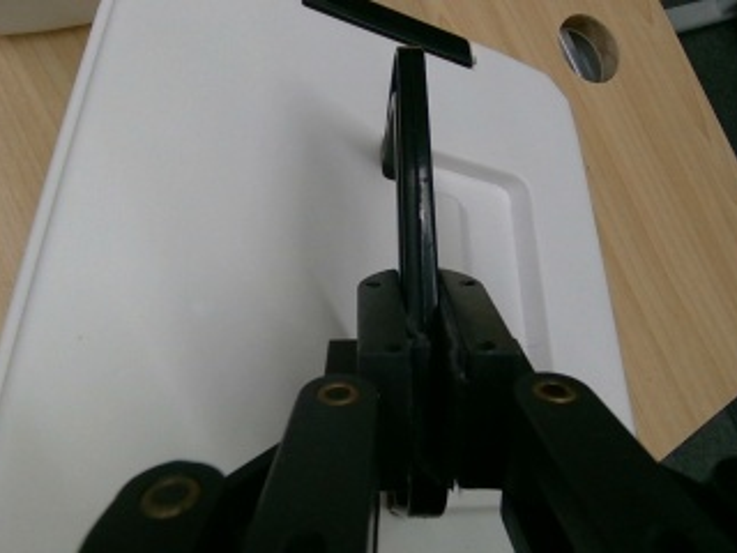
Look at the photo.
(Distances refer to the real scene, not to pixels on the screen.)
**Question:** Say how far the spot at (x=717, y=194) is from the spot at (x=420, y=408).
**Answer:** 36.8 centimetres

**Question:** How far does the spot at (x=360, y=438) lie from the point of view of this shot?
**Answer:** 6.3 centimetres

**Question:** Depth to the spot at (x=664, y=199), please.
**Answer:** 33.7 centimetres

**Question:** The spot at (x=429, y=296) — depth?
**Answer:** 10.1 centimetres

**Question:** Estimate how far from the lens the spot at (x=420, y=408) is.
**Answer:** 8.9 centimetres

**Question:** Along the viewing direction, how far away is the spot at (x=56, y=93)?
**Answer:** 23.0 centimetres

